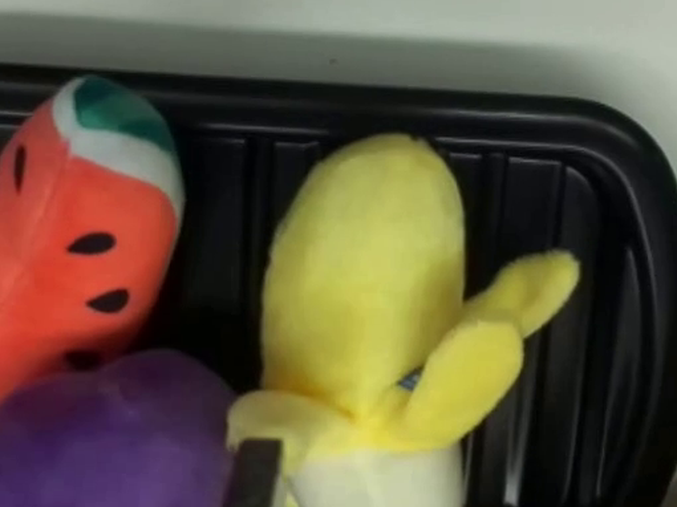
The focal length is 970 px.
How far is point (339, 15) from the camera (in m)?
0.288
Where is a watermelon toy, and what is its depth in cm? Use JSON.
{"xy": [57, 280], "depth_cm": 24.5}
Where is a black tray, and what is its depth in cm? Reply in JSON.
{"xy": [675, 266], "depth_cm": 26.9}
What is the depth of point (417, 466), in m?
0.258
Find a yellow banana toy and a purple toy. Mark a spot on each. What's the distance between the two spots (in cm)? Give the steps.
Yellow banana toy: at (369, 280), depth: about 24.3 cm
Purple toy: at (84, 465), depth: about 23.5 cm
Offset across the image: about 8.2 cm
Depth offset = 24.3 - 23.5 = 0.8 cm
Straight-line distance = sqrt(offset across the image^2 + depth offset^2) = sqrt(8.2^2 + 0.8^2) = 8.2 cm
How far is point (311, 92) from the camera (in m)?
0.267
